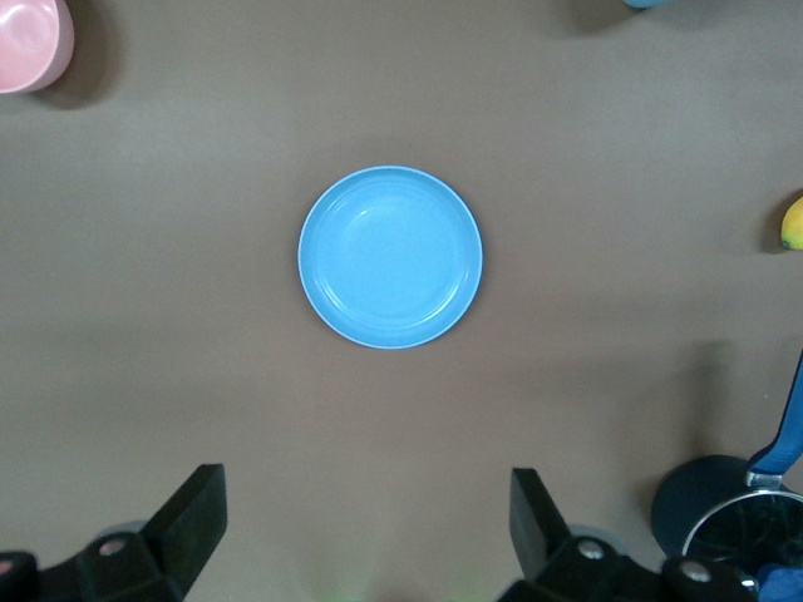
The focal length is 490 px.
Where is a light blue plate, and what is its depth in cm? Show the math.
Pixel: (389, 247)
Edge pixels: (299, 257), (481, 257)
Span in pixels = 481 - 299 = 182 px
True span: about 19.9 cm
Distance = focal length * true span / span in pixels = 490 * 19.9 / 182 = 53.6 cm
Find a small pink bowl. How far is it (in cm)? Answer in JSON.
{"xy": [38, 38], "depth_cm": 49.7}
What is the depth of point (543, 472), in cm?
60.2
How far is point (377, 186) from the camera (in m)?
0.522
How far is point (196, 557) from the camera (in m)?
0.128
